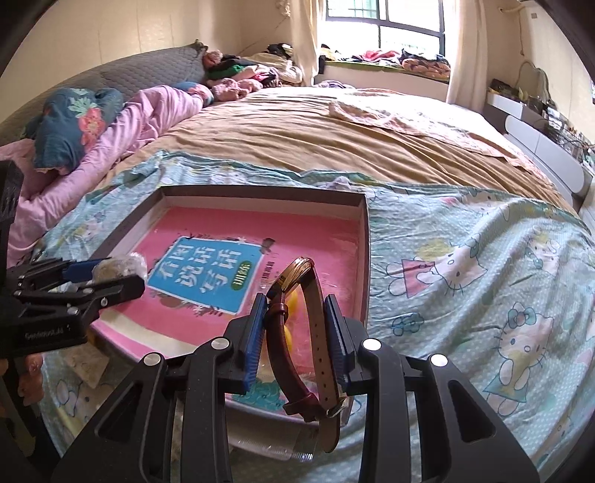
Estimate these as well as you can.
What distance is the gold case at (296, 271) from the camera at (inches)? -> 4.7
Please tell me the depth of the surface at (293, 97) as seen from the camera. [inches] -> 40.3
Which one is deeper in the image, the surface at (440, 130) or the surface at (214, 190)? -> surface at (440, 130)
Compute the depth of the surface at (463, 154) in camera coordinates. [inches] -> 16.3
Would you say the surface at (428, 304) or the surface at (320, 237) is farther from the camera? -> surface at (320, 237)
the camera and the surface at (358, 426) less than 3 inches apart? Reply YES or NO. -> NO.
